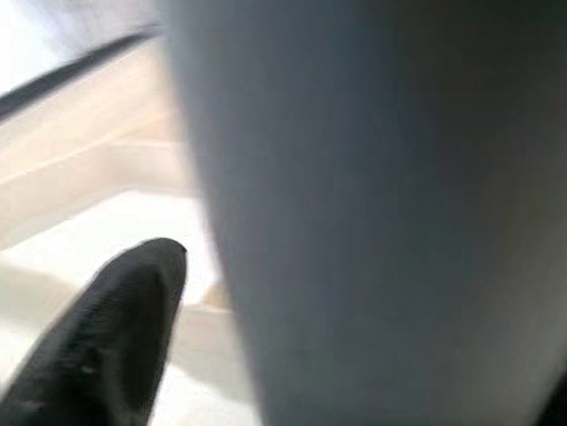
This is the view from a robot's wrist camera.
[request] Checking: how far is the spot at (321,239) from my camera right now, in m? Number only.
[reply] 0.063
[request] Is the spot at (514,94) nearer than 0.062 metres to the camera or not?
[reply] yep
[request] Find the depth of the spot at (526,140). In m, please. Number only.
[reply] 0.048
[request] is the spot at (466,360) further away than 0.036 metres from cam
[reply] yep
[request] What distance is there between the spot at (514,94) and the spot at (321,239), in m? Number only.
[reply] 0.031
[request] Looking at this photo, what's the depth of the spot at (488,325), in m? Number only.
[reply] 0.062
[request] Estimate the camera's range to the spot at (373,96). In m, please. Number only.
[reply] 0.046
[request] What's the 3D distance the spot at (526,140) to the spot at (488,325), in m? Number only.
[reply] 0.029
